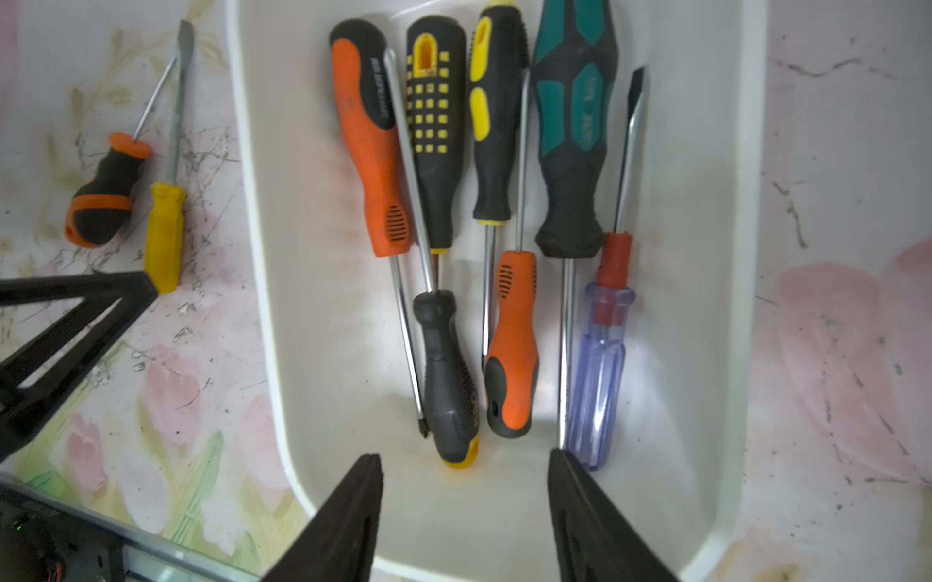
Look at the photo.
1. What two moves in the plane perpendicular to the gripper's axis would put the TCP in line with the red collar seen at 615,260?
right: 65 mm; up: 34 mm
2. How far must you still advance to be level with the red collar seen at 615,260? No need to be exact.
68 mm
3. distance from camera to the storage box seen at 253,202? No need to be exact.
125 mm
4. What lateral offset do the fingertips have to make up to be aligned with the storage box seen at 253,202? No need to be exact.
left: 81 mm
